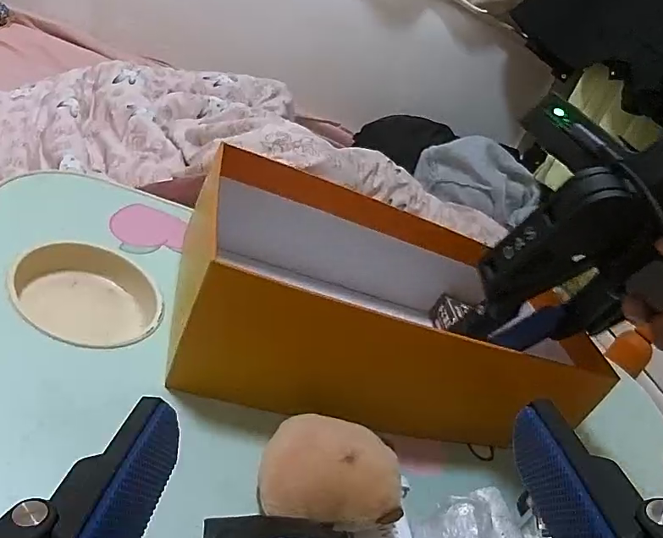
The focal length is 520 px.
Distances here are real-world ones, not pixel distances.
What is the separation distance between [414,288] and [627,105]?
2.638 feet

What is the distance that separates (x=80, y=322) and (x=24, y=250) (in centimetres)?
5.5

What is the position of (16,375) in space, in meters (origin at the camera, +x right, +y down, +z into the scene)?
(-0.126, 0.043, 0.180)

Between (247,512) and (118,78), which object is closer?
(247,512)

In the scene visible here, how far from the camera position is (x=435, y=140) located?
133.6 centimetres

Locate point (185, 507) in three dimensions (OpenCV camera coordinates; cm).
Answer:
(-5.3, 8.7, 17.2)

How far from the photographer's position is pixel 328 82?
1333 mm

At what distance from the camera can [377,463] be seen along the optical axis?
0.175 m

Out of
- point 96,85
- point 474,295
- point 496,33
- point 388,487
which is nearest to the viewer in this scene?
point 388,487

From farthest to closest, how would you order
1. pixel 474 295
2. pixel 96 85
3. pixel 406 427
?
1. pixel 96 85
2. pixel 474 295
3. pixel 406 427

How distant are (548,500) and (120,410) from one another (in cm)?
16.7

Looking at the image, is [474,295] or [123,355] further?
[474,295]

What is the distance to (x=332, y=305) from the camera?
0.207m

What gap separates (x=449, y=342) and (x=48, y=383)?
0.171m

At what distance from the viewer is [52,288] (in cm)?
24.0

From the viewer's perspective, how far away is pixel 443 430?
267 mm

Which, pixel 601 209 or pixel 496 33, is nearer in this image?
pixel 601 209

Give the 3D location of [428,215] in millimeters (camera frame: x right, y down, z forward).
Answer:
(197, -109, 1050)

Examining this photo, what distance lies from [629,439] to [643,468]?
34 mm

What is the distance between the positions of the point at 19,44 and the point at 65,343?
3.587 ft

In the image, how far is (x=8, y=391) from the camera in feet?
0.562

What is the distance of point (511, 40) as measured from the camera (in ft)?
4.312

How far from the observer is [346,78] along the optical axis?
1.333 m
